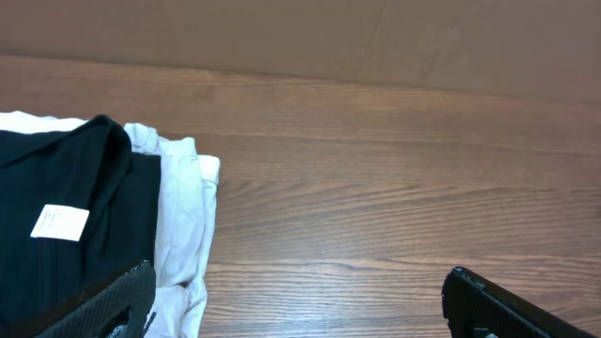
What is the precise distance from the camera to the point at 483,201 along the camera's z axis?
0.49m

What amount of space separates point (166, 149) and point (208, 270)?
15.8 cm

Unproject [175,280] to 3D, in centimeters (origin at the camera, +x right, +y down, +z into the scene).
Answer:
(-12.7, 11.1, 30.6)

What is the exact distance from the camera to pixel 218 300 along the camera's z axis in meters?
0.35

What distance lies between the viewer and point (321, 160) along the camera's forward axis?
497 mm

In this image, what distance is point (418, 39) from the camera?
563 mm

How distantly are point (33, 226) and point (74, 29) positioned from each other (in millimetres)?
430

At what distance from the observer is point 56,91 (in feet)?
1.64

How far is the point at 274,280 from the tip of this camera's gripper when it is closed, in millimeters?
298

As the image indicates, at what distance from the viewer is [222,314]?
34.2 centimetres

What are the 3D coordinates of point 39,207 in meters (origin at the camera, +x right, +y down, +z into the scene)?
(-0.213, 0.031, 0.245)

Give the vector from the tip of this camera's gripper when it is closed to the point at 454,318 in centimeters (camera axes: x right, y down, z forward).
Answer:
(4.6, 1.0, -0.6)

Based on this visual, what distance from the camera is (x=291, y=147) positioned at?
0.50m

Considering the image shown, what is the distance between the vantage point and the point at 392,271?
402 millimetres

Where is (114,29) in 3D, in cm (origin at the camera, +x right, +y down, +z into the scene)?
(-32.0, -24.0, 51.6)

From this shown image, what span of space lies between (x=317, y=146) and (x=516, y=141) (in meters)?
0.41

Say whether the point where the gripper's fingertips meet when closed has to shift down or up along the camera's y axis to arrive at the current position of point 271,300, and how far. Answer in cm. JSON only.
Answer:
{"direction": "down", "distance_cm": 12.1}

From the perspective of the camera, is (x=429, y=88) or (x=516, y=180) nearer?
(x=516, y=180)

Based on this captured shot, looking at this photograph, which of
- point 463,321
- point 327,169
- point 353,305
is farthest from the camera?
point 327,169

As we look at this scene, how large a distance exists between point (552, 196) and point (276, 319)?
1.683ft

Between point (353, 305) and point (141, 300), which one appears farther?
point (353, 305)

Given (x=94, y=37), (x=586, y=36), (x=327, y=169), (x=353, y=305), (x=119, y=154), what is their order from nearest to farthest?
(x=119, y=154) < (x=353, y=305) < (x=327, y=169) < (x=94, y=37) < (x=586, y=36)

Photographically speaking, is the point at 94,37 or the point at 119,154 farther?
the point at 94,37

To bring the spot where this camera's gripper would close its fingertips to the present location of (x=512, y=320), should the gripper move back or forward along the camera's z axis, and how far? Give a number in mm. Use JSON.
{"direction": "back", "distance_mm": 29}

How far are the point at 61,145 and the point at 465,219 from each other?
51.5cm

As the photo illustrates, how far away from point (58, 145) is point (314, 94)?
42.2cm

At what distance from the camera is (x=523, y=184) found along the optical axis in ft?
1.74
